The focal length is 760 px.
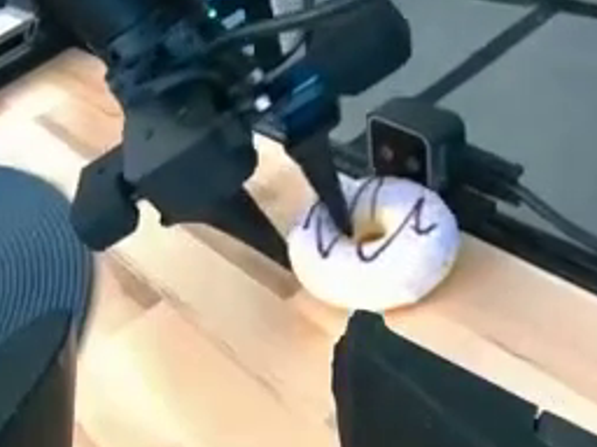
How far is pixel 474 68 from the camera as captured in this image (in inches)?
78.33

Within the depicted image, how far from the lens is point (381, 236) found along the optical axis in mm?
396

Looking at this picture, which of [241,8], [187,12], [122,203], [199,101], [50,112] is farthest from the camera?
[241,8]

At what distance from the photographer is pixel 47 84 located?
0.680 meters

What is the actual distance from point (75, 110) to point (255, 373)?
0.347 meters

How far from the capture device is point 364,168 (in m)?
0.479

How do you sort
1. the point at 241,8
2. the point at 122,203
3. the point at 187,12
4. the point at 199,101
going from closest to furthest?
1. the point at 199,101
2. the point at 187,12
3. the point at 122,203
4. the point at 241,8

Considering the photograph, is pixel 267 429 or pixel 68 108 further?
pixel 68 108

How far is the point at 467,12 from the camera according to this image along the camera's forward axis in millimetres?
2208

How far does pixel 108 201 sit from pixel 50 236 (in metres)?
0.148

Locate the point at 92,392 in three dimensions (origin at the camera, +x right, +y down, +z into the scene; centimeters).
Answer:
(-10.9, 9.0, 38.7)

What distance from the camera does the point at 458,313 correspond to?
1.263ft

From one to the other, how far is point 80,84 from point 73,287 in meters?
0.278

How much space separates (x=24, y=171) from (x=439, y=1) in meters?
1.920

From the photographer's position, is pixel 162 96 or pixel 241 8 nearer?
pixel 162 96

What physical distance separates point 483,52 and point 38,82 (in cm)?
154.9

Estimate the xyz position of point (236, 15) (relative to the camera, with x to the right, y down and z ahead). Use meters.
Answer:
(-0.069, -0.227, 0.822)

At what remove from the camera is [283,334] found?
0.396 meters

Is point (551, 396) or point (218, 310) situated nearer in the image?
point (551, 396)

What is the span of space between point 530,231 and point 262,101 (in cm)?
15.6

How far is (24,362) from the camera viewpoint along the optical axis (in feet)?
0.268

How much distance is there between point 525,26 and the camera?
82.20 inches

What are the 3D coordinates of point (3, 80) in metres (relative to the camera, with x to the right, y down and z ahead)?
(-0.287, -0.141, 0.698)
